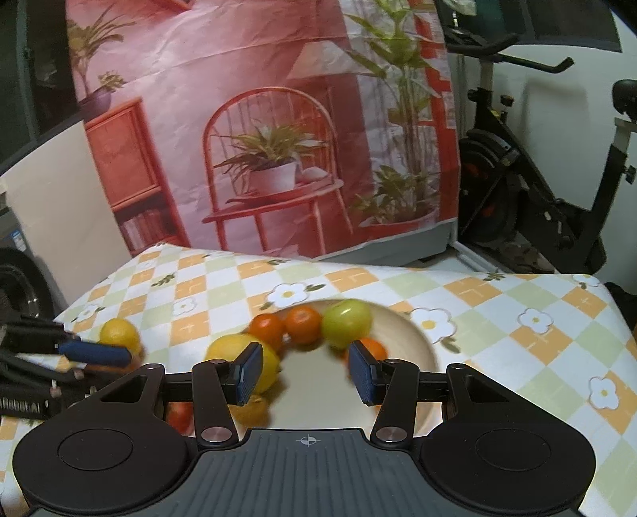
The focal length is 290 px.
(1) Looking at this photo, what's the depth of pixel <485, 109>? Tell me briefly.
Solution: Around 33.0 inches.
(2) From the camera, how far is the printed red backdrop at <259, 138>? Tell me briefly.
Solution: Roughly 32.0 inches.
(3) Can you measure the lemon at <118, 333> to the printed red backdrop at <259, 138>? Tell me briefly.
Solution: 28.0 inches or so.
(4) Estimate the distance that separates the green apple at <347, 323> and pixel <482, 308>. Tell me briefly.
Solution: Roughly 6.4 inches.
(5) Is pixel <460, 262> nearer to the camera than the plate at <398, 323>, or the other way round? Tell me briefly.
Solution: The plate at <398, 323>.
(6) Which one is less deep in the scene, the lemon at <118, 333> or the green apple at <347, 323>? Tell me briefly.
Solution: The green apple.
